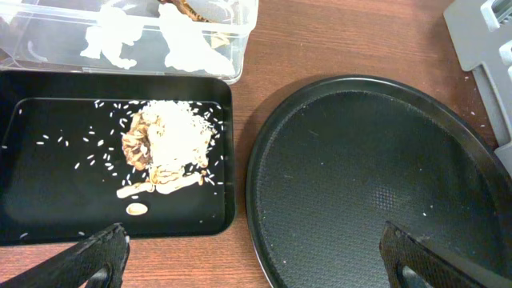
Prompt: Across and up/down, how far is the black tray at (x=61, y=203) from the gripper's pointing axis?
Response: Left: 0.207 m, down: 0.104 m.

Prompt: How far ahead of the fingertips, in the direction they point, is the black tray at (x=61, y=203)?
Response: ~0.146 m.

